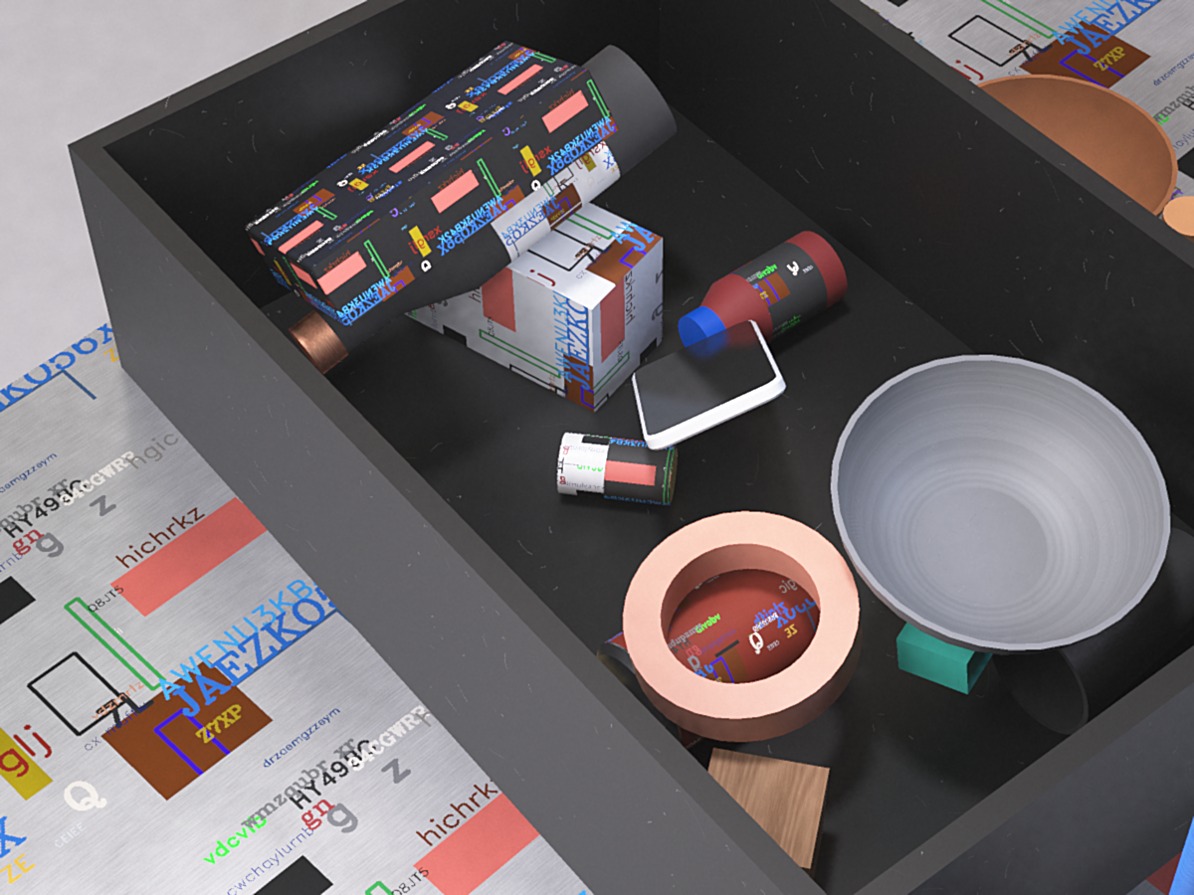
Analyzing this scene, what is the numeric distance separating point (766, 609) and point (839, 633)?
0.066 metres

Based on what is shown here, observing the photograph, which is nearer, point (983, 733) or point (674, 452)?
point (983, 733)

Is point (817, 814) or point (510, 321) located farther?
point (510, 321)

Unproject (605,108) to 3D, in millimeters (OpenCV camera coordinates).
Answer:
(4, -172, 1213)

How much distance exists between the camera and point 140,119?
1258 millimetres

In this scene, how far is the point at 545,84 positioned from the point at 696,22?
25.5 centimetres

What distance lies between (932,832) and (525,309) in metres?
0.367

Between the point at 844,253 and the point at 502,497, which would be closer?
the point at 502,497

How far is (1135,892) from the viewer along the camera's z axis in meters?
1.138

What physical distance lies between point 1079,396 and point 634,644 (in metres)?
0.248

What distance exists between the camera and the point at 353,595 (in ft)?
4.011

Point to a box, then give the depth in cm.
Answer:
(431, 180), 117.9 cm

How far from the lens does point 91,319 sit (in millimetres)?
2564

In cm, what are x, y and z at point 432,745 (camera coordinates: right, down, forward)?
(-8.3, 15.0, 120.0)

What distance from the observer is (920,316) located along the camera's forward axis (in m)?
1.387

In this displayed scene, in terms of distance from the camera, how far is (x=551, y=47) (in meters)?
1.423

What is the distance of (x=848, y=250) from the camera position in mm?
1424

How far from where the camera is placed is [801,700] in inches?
43.11

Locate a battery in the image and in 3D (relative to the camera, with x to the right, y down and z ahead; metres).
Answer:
(616, 469), at (0.010, 0.012, 1.276)
